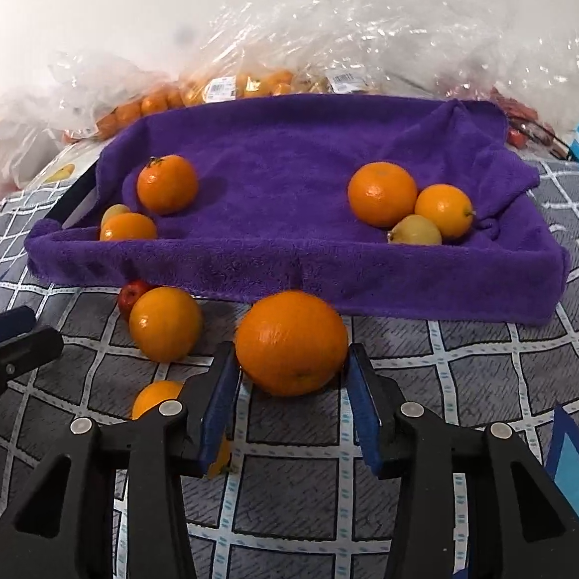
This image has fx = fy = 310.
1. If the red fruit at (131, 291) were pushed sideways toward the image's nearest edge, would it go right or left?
Left.
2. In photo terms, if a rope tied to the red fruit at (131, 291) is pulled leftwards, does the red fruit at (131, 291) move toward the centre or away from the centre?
Away from the centre.
